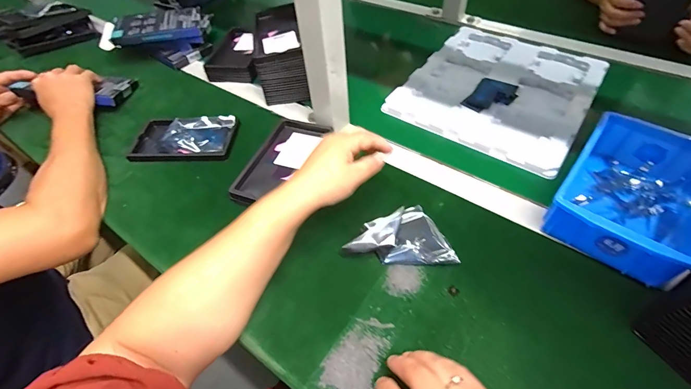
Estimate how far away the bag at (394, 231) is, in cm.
37.8
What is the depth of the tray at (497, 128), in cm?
56.6
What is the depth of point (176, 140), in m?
0.523
